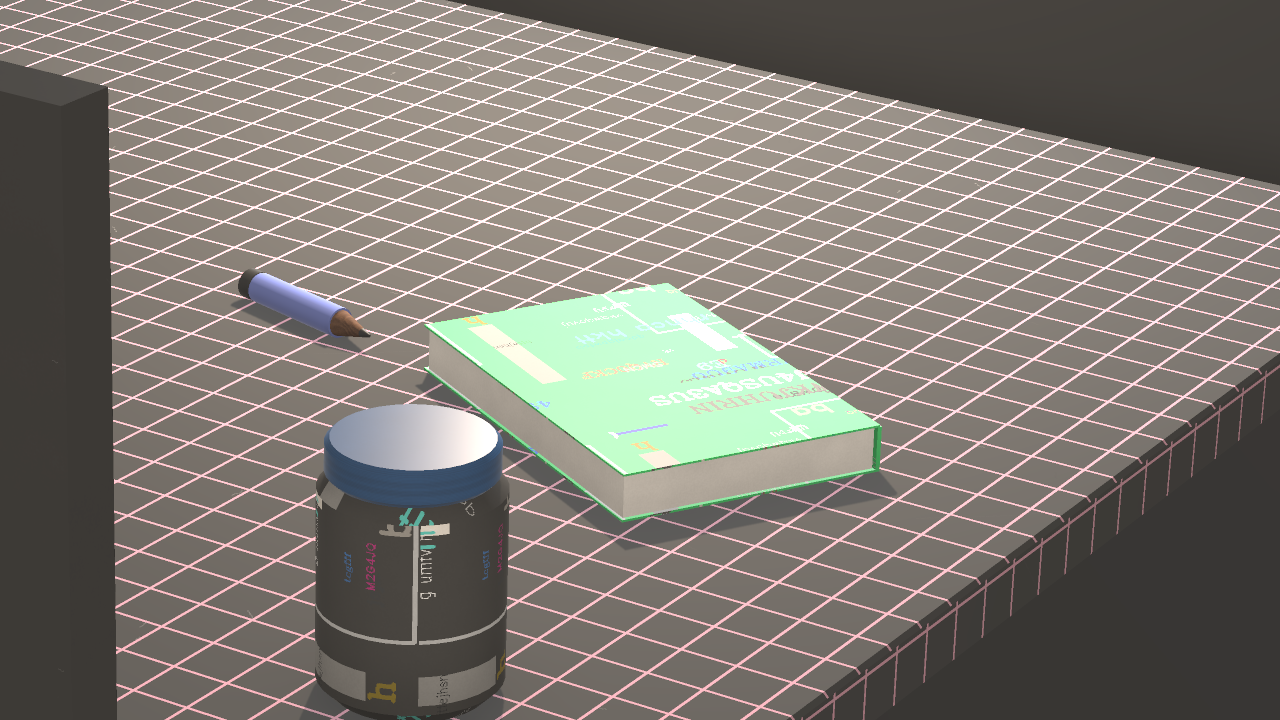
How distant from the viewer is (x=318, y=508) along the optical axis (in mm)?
1618

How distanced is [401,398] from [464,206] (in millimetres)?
248

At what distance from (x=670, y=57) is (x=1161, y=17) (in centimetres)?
29.3

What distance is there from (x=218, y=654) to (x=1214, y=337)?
561mm

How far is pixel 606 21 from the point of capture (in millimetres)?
2406

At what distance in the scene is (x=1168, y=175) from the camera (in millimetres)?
2225

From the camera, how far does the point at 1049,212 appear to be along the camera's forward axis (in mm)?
2168

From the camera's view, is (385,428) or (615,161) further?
(615,161)

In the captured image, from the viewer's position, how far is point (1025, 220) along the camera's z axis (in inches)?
84.91

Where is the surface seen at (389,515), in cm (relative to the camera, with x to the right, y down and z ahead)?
(-9.1, 5.7, 159.5)

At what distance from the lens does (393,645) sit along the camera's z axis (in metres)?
1.61

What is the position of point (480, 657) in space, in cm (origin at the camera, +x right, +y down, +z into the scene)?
(-5.9, 11.1, 162.7)

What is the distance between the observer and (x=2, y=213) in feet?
3.85

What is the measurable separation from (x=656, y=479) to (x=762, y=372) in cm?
11.5

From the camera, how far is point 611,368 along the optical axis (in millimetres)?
1903

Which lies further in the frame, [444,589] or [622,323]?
[622,323]
